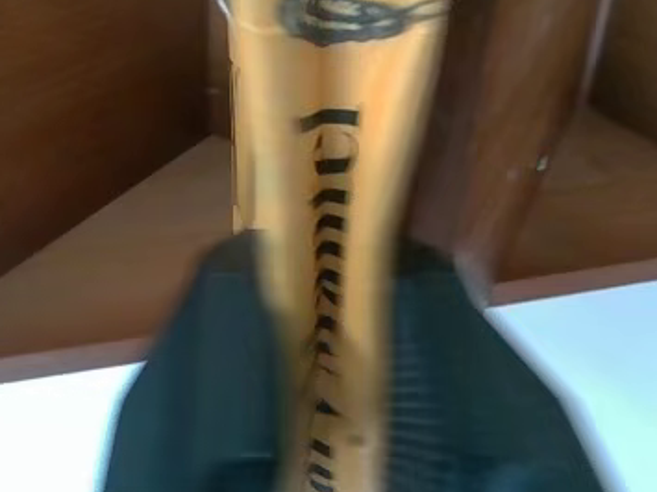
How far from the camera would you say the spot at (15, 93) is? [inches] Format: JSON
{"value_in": 8.0}

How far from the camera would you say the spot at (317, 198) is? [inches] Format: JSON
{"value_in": 3.0}

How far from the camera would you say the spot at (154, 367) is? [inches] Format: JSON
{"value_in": 2.7}

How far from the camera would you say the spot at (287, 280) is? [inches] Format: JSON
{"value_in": 3.1}

